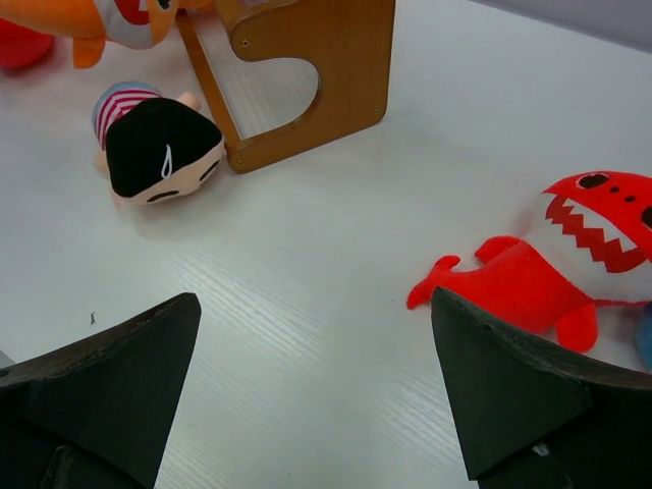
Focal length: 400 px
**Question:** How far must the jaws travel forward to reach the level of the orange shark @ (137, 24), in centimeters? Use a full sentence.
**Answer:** The along-axis distance from the fingertips to the orange shark @ (137, 24) works out to 36.5 cm.

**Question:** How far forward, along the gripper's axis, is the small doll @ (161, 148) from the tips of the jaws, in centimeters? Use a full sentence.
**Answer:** Projected onto the approach axis, the distance from the fingertips to the small doll @ (161, 148) comes to 22.8 cm.

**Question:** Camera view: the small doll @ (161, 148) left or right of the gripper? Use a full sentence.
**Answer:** For alignment with the small doll @ (161, 148), the direction of travel is left.

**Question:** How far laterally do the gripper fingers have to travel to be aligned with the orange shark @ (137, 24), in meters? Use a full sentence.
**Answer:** With respect to the gripper tips, the lateral displacement of the orange shark @ (137, 24) is 0.192 m left.

